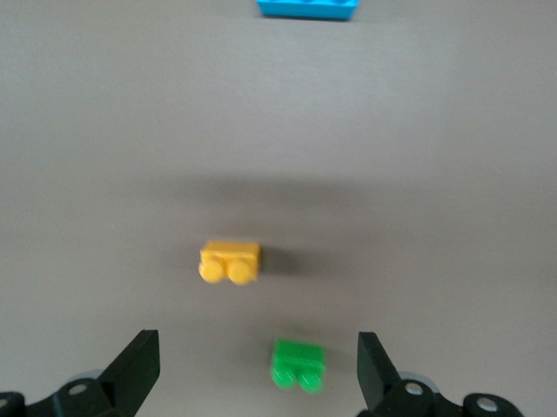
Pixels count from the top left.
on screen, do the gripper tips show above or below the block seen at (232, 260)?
below
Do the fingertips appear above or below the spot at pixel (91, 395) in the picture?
above
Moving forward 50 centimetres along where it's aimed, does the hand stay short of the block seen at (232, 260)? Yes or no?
no
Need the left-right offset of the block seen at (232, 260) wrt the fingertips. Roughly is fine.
left 4 centimetres
